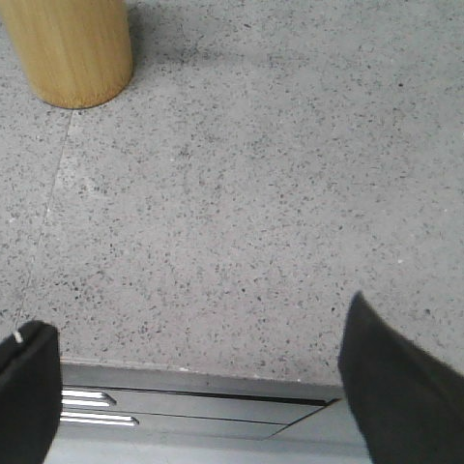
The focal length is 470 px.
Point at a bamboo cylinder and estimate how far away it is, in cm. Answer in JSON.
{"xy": [72, 43], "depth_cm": 29.4}
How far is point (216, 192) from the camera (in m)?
0.31
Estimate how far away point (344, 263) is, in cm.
28.5
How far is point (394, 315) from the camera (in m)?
0.27
